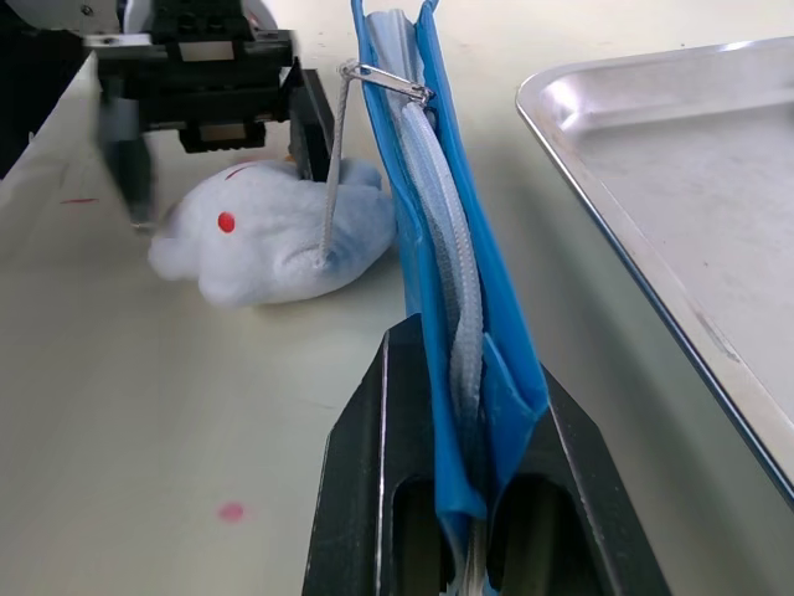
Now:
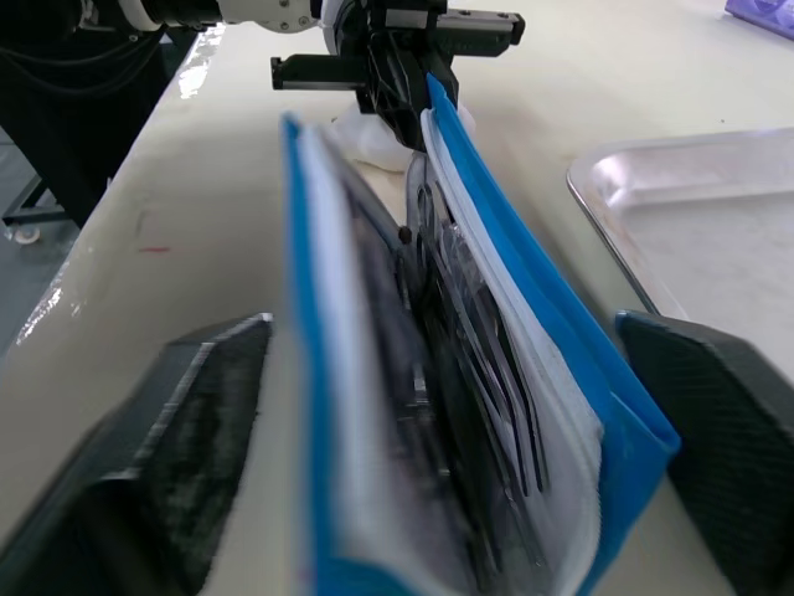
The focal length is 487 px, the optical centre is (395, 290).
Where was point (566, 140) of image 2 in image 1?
[519, 71]
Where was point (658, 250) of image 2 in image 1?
[612, 171]
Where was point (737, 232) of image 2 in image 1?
[695, 151]
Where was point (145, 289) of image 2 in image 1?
[66, 241]
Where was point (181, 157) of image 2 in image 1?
hidden
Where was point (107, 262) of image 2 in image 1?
[25, 217]
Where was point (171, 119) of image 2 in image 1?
hidden
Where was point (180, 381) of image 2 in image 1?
on the gripper
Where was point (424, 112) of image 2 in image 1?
moved
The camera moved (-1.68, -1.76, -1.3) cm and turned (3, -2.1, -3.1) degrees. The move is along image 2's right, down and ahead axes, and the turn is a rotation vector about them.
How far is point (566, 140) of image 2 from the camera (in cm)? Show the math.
Match in image 1: (519, 71)
Lens distortion: small
Corrected for the turn = (519, 71) rotated by (-3, 2.1, 3.1) degrees = (546, 106)
Shift in y = 106 − 140 = -34 px
Pixels from centre = 106 − 290 = -184 px
Depth = (focal length × move down − pixels from centre × move ahead) ÷ shift = (487 × (-1.76) − (-184) × (-1.3)) ÷ (-34) = (-857.12 − 239.2) ÷ (-34) = -1096.32 ÷ (-34) = 32.2 cm
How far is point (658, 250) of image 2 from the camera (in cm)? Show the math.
Match in image 1: (612, 171)
Lens distortion: small
Corrected for the turn = (612, 171) rotated by (-3, 2.1, 3.1) degrees = (637, 208)
Shift in y = 208 − 250 = -42 px
Pixels from centre = 208 − 290 = -82 px
Depth = (focal length × move down − pixels from centre × move ahead) ÷ shift = (487 × (-1.76) − (-82) × (-1.3)) ÷ (-42) = (-857.12 − 106.6) ÷ (-42) = -963.72 ÷ (-42) = 22.9 cm
